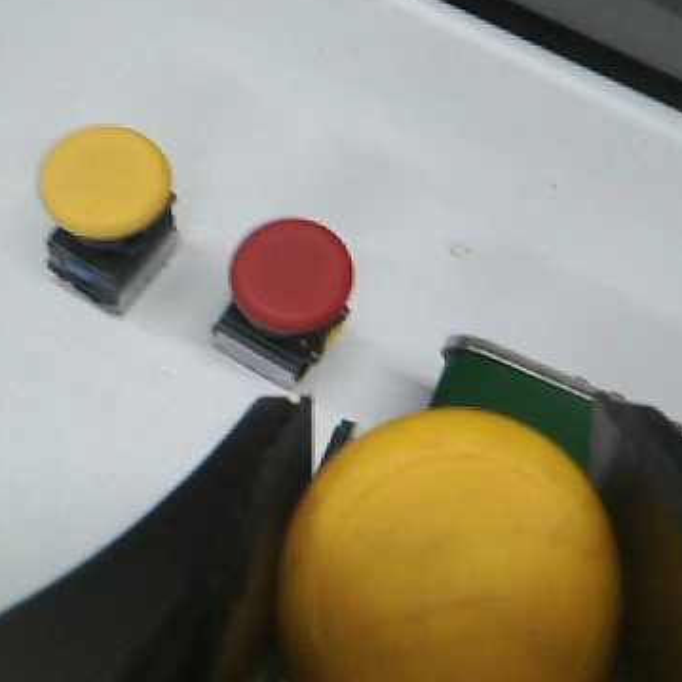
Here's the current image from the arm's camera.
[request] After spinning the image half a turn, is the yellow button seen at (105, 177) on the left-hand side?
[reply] No.
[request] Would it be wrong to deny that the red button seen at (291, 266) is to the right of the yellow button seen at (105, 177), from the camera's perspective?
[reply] Yes.
